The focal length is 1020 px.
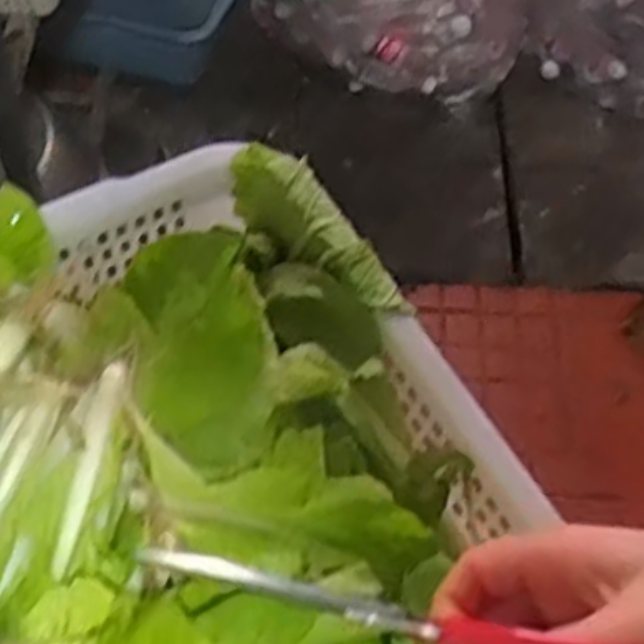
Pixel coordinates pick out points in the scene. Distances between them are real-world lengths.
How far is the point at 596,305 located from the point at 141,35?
0.91 metres

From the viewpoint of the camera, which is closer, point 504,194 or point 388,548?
point 388,548

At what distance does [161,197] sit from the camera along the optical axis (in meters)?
0.58

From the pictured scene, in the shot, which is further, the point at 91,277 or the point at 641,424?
the point at 641,424

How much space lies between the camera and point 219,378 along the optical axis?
1.686 ft

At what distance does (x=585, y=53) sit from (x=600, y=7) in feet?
0.44

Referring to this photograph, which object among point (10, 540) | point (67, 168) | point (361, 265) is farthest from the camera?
point (67, 168)

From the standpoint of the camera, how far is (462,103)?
1891 millimetres

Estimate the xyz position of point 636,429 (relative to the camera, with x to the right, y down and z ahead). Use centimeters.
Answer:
(48.8, 16.6, 159.5)

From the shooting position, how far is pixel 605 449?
157.3 cm

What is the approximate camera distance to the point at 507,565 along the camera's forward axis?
359mm

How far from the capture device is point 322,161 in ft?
6.39

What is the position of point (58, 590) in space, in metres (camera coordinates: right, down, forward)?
(-0.120, 0.122, 0.470)

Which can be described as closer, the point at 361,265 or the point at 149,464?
the point at 149,464

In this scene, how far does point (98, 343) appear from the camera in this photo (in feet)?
1.73

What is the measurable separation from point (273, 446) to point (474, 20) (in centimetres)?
141.2

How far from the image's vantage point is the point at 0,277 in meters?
0.53

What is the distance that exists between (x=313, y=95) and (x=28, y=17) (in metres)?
0.84

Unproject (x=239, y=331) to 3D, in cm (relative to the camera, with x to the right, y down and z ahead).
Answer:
(-4.1, 0.5, 50.6)

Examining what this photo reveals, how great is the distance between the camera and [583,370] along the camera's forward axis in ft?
5.44

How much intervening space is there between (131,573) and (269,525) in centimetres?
6.8

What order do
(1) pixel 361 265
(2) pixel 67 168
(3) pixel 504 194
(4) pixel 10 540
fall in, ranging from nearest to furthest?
(4) pixel 10 540
(1) pixel 361 265
(2) pixel 67 168
(3) pixel 504 194

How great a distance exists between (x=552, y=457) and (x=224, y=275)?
1.14 metres
